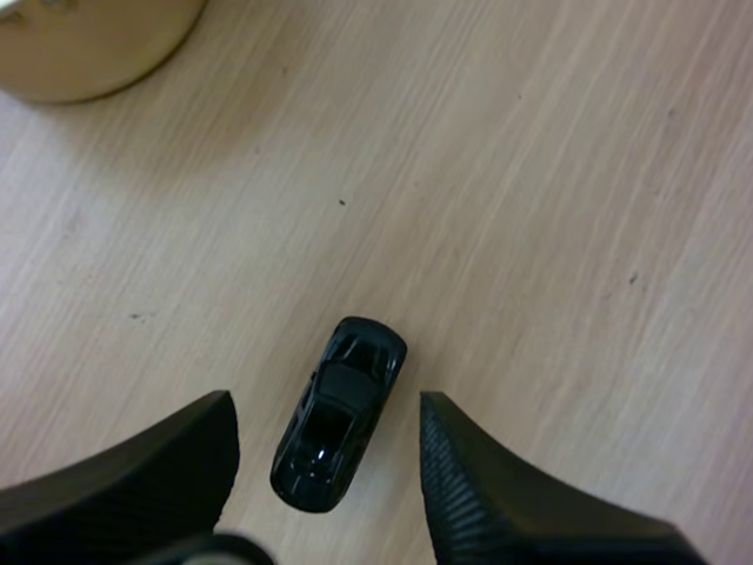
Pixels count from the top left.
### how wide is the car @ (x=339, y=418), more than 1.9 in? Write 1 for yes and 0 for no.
0

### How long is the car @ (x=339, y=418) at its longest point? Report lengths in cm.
I'd guess 6.6 cm.

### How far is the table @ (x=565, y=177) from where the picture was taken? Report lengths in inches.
Looks like 6.7 in.

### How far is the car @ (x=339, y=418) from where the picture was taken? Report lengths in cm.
Roughly 14.9 cm.

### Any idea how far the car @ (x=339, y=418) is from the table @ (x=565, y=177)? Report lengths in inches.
Looks like 4.7 in.

